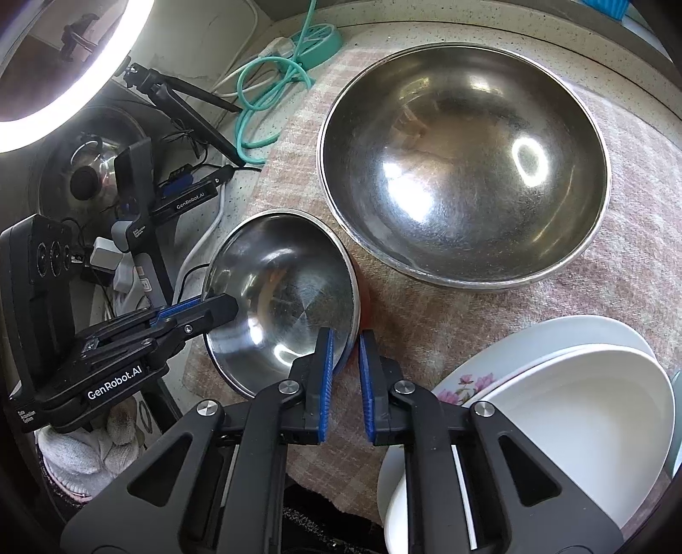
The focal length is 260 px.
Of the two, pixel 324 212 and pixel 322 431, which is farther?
pixel 324 212

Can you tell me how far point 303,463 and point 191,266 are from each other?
249mm

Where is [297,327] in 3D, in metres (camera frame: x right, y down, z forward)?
(-0.029, 0.038, 0.167)

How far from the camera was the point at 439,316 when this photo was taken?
0.150 meters

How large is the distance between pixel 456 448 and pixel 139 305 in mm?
478

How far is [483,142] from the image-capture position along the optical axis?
4.78 inches

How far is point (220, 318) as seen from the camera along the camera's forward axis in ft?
0.500

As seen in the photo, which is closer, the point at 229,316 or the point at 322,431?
the point at 322,431

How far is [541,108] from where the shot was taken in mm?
90

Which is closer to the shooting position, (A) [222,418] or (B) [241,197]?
(A) [222,418]

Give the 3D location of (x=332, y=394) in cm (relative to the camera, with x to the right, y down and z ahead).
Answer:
(-0.7, 8.7, 17.0)

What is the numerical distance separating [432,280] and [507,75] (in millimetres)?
124

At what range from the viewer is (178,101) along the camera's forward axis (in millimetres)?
218

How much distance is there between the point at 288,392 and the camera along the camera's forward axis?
7.5cm

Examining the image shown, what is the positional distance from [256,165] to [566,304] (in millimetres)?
336

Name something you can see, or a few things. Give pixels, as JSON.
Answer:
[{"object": "large bowl", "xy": [465, 171]}]

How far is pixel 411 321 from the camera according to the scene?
15.7 centimetres

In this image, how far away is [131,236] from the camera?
210 millimetres
